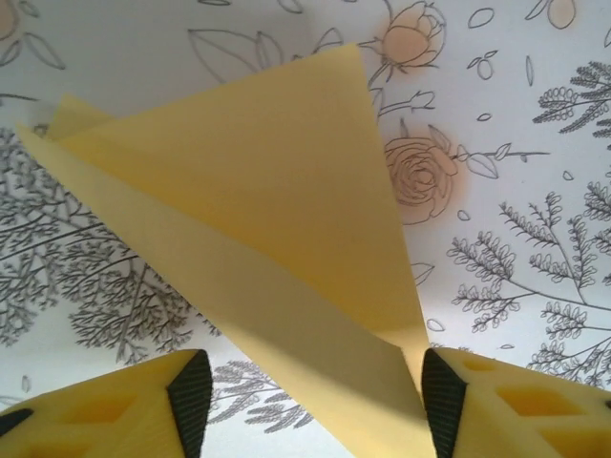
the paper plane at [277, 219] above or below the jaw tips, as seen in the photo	above
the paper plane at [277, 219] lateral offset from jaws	left: 11 mm
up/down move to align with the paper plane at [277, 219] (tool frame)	up: 28 mm
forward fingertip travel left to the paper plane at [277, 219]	27 mm
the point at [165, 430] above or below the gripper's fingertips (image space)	below
